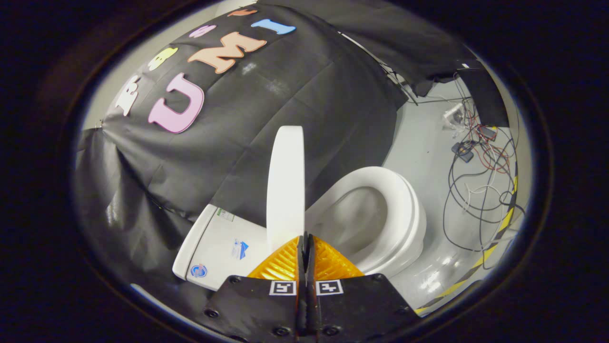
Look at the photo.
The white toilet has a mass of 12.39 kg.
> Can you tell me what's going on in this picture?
A gripper with yellow-orange fingers is in front of a white toilet, with black sheeting and colourful letters behind it and loose cables on the floor to the right.
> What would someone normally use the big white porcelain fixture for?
It is a toilet, used for going to the bathroom and flushing away the waste.
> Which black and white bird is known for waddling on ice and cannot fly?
The penguin
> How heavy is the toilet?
The toilet has a mass of 12.39 kg.
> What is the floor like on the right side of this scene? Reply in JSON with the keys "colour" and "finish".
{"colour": "grey", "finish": "shiny"}
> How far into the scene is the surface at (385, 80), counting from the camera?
71.5 cm.
